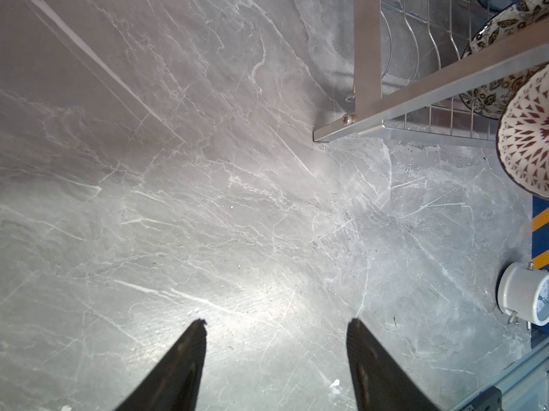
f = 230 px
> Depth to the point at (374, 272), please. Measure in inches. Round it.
around 11 in
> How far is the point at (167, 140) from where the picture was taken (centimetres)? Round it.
around 19 cm
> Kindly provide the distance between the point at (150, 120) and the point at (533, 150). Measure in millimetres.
around 345 mm
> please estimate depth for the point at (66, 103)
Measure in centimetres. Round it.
around 16 cm
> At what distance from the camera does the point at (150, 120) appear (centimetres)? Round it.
around 18 cm
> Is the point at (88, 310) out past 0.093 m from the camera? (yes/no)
yes
